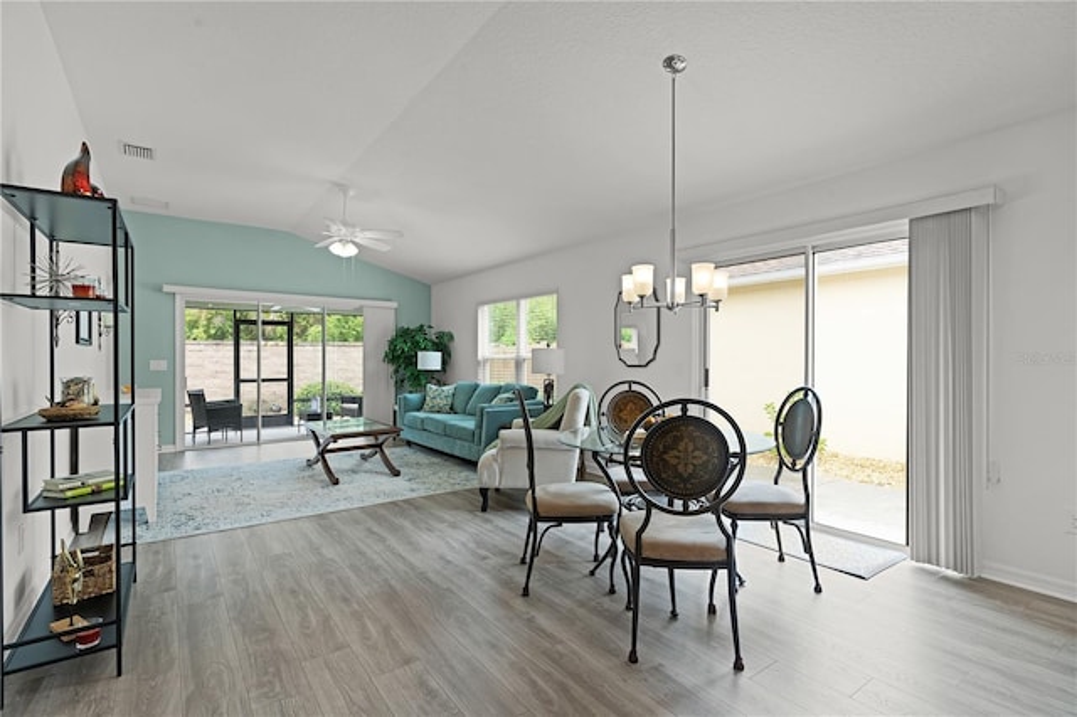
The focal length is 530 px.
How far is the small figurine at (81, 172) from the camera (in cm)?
225.8
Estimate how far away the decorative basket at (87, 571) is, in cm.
242.0
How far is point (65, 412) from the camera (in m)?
2.162
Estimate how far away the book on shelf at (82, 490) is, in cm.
221.7
